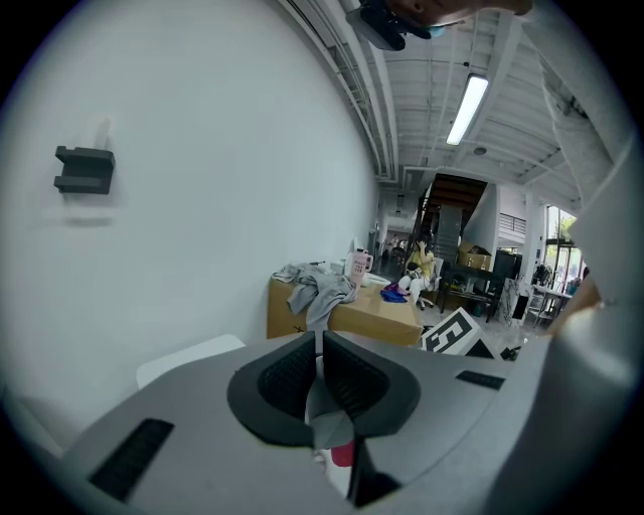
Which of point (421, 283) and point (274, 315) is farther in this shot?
point (421, 283)

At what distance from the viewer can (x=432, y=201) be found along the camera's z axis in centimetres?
294.8

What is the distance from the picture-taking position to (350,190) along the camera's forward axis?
1654 millimetres

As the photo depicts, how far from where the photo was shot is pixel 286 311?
0.773 meters

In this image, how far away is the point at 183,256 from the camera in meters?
0.410

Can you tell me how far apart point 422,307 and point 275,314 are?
239.6 cm

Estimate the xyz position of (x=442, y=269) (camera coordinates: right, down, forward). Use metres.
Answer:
(2.083, 0.181, 2.190)

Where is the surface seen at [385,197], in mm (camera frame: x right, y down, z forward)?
(1713, -1588, 3629)

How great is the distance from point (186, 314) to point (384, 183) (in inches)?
157.83

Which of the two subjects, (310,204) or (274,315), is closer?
(274,315)

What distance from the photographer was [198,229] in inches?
17.45

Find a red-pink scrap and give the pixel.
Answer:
(342, 456)

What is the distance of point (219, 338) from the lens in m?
0.480

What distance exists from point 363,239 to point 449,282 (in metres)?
1.685

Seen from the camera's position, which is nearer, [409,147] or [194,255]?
[194,255]

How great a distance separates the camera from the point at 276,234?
0.797m

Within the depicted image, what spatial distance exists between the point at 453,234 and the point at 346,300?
9.726 feet

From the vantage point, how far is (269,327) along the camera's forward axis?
0.847m
